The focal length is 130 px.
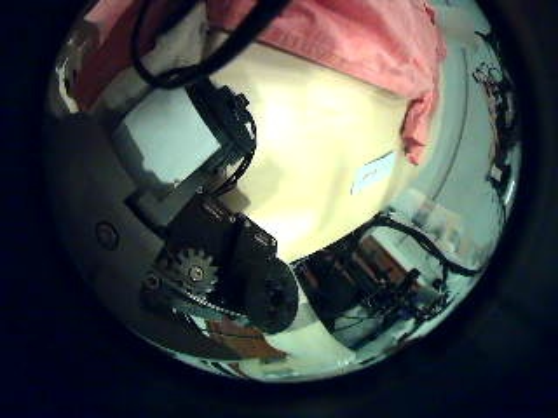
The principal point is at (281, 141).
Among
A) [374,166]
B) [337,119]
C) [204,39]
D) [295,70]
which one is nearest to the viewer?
[204,39]

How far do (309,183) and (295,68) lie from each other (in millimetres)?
88

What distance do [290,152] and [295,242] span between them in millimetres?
135

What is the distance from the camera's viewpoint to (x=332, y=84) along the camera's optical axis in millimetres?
82

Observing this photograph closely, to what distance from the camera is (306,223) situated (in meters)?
0.130

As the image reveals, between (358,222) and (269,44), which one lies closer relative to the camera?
(269,44)

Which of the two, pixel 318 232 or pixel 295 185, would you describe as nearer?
pixel 295 185

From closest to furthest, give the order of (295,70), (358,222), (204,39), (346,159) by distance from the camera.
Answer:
(204,39) < (295,70) < (346,159) < (358,222)

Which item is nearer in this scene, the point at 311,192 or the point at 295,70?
the point at 295,70

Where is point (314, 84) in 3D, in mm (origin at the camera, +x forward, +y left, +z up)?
(78, -21, 36)

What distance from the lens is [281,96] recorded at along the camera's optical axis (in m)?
0.073

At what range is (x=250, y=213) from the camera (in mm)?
96

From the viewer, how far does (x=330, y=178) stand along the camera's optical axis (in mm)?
115

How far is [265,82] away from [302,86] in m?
0.023

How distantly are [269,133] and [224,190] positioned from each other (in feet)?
0.152

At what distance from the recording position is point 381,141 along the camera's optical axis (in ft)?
0.428

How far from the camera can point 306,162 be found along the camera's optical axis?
97 millimetres

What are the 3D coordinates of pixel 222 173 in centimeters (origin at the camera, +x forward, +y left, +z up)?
(7.6, 3.6, -2.0)

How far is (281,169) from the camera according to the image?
0.091 metres

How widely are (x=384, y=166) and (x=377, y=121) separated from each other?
8.7 cm

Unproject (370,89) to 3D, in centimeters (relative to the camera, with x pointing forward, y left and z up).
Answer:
(9.7, -7.8, 4.5)

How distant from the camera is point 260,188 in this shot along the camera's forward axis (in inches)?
3.57

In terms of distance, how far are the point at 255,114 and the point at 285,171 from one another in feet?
0.150
